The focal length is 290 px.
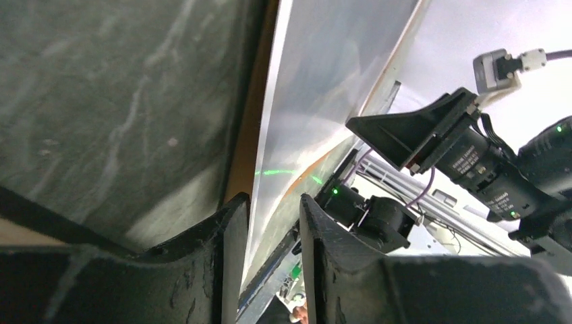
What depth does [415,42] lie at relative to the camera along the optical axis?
0.530 meters

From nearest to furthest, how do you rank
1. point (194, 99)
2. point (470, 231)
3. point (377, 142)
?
1. point (194, 99)
2. point (377, 142)
3. point (470, 231)

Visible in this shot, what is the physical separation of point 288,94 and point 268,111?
22 millimetres

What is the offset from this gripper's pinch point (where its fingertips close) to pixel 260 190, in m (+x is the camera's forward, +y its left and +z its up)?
(0.051, 0.011, -0.001)

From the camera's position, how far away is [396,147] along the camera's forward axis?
31.8cm

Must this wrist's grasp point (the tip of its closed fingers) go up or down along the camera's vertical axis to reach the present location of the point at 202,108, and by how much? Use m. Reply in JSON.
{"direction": "up", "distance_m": 0.039}

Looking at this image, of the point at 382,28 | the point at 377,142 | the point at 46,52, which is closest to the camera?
the point at 46,52

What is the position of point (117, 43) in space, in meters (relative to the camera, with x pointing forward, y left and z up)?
(0.071, 0.042, 0.030)

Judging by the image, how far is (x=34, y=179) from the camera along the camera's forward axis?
0.239 ft

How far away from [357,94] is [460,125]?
10.6cm

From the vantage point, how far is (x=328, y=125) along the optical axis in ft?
0.932

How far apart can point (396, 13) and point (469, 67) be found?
318 mm

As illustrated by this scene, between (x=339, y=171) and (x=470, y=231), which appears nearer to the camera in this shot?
(x=339, y=171)

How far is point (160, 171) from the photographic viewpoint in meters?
0.114

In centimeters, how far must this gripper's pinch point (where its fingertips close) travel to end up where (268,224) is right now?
17.2

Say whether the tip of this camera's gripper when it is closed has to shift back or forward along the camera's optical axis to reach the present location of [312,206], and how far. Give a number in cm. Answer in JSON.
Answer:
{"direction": "back", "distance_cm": 3.1}

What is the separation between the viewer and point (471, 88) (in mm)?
524

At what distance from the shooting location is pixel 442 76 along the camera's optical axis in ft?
1.795

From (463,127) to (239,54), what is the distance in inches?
10.06

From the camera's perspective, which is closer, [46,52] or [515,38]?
[46,52]

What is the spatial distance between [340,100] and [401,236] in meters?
0.294

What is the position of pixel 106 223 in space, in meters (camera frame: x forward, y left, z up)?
(0.105, 0.065, -0.022)

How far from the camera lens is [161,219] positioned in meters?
0.133

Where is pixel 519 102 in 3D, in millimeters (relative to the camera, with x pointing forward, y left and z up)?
(492, -400, 104)

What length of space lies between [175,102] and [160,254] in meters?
0.052

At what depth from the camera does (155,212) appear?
0.127 meters
